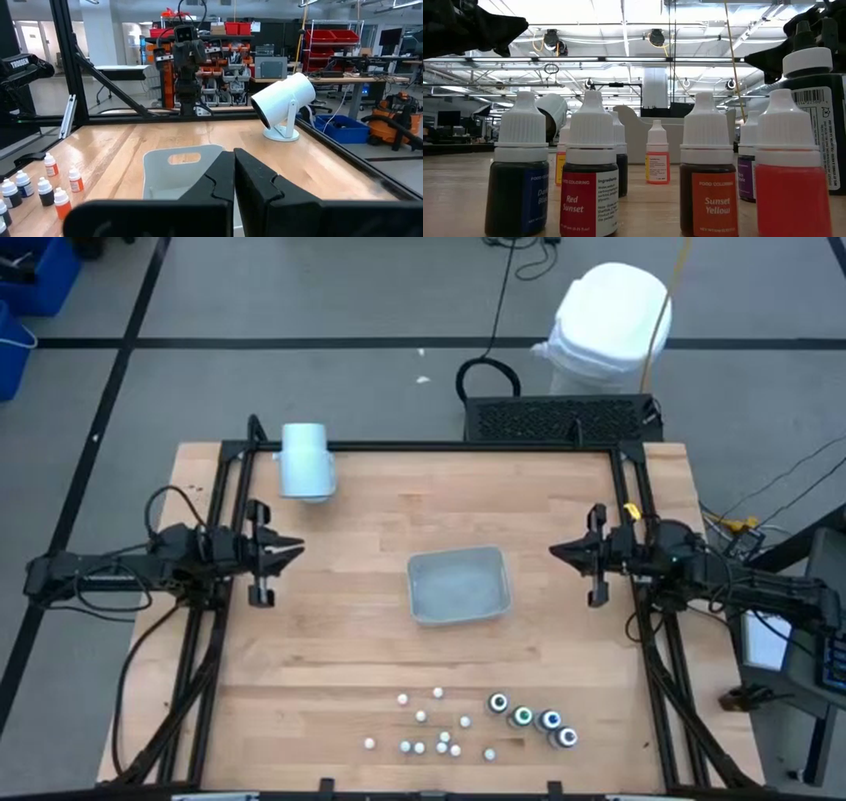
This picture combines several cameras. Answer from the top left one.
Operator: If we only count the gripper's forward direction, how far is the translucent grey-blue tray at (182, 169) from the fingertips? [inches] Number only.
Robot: 9.2
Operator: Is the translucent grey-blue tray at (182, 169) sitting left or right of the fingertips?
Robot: left
